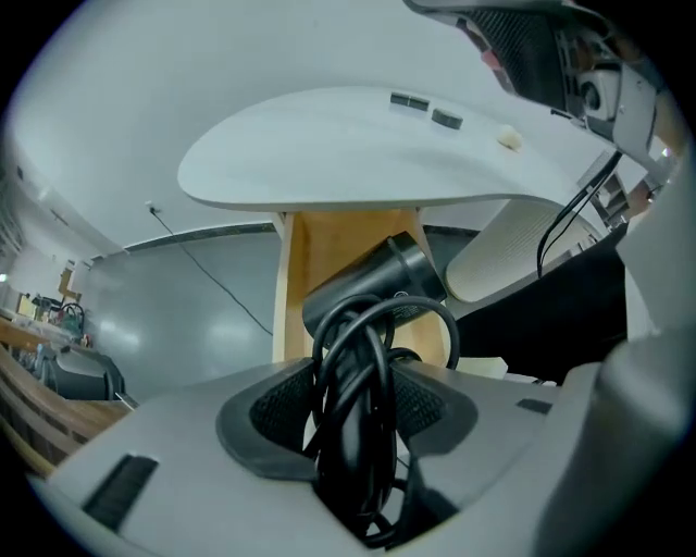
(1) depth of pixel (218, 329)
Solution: approx. 80.8 cm
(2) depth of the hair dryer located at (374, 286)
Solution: approx. 15.5 cm
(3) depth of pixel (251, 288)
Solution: approx. 89.1 cm
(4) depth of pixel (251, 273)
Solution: approx. 92.1 cm
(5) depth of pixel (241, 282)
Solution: approx. 90.3 cm
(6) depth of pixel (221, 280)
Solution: approx. 90.9 cm
